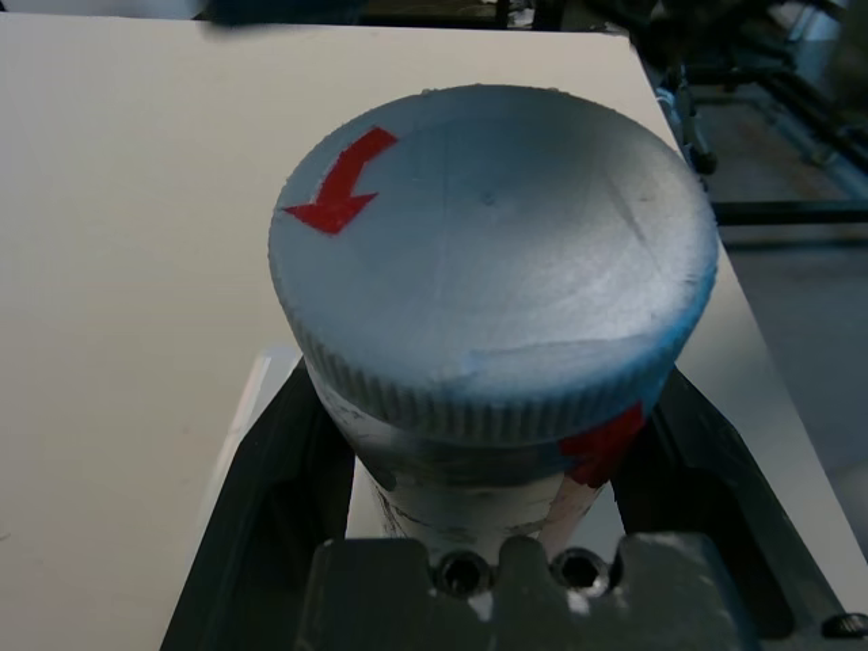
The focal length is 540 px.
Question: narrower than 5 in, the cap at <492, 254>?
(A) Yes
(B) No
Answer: A

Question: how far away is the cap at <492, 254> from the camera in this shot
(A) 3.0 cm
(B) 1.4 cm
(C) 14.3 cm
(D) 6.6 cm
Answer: D

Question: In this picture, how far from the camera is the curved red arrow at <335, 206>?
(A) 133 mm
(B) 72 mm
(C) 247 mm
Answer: B

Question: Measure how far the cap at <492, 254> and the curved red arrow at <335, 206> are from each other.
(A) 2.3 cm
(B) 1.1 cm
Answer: A

